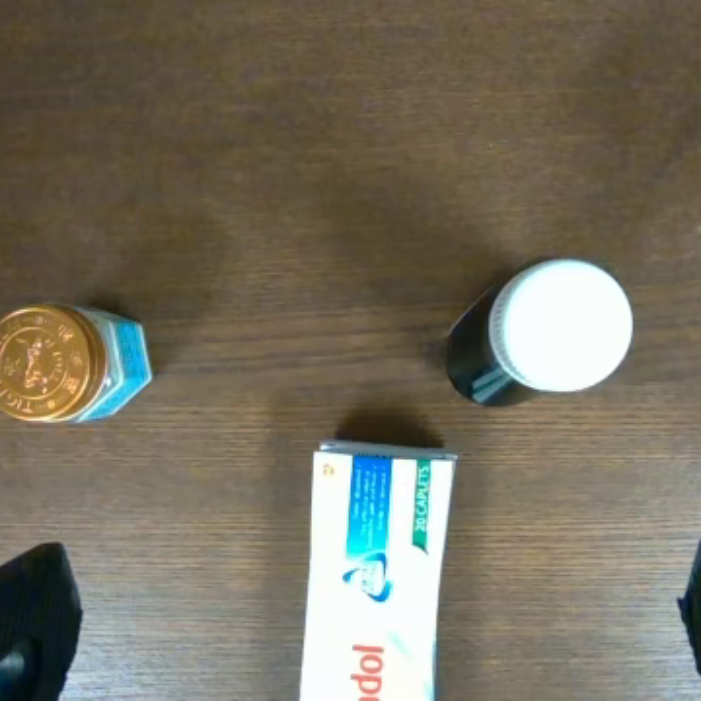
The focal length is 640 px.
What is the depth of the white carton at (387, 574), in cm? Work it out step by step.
Physical size ≈ 4.5 cm
Edges: (311, 570), (439, 578)
Size in pixels = √((439 − 311)² + (578 − 570)²) = 128 px
Distance = focal length × physical size ÷ size in pixels = 640 × 4.5 ÷ 128 = 22.5 cm
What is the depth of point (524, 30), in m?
0.25
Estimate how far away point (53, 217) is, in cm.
26.0
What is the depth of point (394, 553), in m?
0.22
